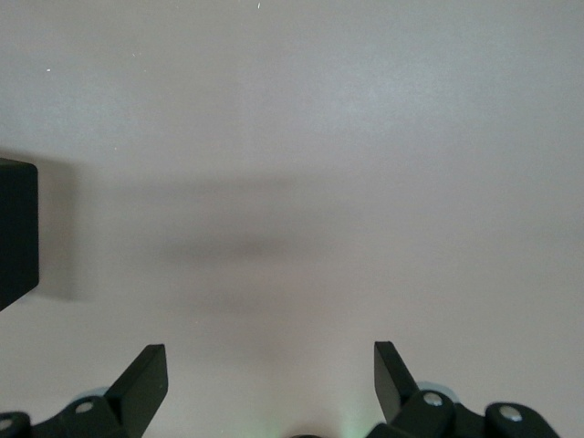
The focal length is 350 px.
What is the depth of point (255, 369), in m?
0.636
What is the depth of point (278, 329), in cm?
61.5
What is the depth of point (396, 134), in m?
0.526
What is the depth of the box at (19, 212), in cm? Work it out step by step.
Physical span ≈ 22.2 cm
Endpoints: (19, 161), (19, 297)
Span in the image = 297 - 161 = 136 px
Depth = focal length × physical span / span in the image = 350 × 22.2 / 136 = 57.1 cm
